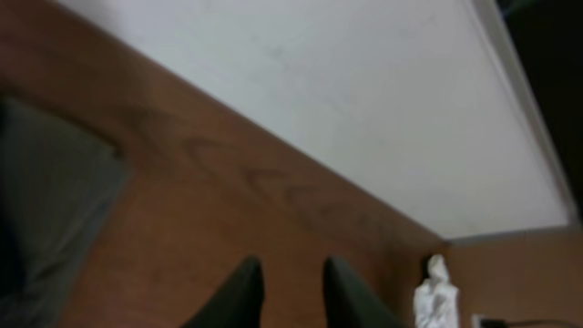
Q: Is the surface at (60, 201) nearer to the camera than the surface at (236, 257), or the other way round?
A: surface at (60, 201)
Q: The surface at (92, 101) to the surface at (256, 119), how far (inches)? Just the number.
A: 9.9
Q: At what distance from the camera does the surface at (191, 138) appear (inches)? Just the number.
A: 17.0
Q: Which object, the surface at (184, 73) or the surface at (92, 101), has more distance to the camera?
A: surface at (184, 73)
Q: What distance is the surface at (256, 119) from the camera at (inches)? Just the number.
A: 20.9
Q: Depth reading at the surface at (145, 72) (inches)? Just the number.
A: 16.0
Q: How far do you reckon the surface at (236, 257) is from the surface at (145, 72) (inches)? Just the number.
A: 11.4
